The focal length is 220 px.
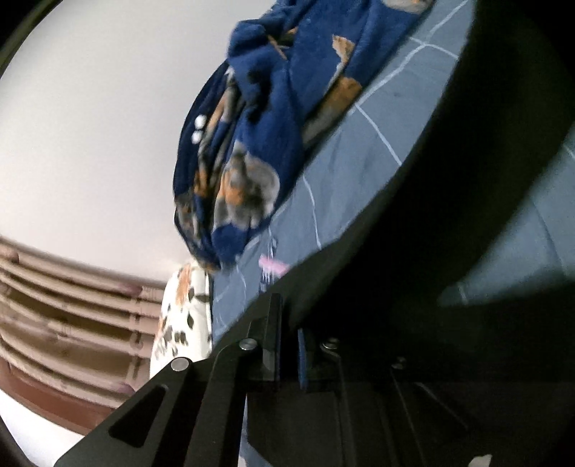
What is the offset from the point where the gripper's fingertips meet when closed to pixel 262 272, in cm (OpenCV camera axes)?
(-4.2, 1.3, 24.9)

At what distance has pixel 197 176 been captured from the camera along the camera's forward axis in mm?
366

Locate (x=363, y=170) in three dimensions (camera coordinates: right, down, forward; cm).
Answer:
(7.9, -7.4, 20.6)

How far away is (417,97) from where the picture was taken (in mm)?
147

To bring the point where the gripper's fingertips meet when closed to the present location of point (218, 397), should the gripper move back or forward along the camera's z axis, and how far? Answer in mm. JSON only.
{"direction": "back", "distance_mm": 80}

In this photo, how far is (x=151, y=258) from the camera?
861 millimetres

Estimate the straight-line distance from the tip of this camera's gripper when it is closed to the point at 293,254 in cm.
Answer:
17.3

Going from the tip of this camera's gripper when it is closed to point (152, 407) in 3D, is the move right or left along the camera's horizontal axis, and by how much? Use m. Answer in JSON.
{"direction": "left", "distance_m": 0.043}

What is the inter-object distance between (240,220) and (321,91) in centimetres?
24.8

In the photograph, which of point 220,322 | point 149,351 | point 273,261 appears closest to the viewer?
point 273,261

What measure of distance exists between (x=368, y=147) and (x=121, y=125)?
53.8 centimetres

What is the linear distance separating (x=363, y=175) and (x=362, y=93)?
11.6 cm

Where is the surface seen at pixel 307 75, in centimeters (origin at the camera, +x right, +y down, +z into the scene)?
(2.5, -19.1, 19.8)

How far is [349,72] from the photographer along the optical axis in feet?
0.616

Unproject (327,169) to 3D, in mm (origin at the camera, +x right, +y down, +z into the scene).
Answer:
(52, -93, 262)

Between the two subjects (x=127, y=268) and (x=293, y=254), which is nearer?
(x=293, y=254)

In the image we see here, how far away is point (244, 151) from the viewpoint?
0.957 feet

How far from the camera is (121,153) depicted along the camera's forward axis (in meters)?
0.426

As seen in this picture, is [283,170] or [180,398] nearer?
[180,398]

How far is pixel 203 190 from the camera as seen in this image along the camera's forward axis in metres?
0.378

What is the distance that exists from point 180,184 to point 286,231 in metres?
0.230

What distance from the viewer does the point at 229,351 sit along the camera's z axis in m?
0.070

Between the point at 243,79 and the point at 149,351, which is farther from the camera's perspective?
the point at 149,351

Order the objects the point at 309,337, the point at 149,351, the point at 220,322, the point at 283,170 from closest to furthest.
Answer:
the point at 309,337 < the point at 283,170 < the point at 220,322 < the point at 149,351

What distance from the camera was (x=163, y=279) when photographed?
1.040 m

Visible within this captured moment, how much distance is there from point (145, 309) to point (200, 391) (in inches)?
45.80

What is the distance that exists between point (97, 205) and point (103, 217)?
6.6 centimetres
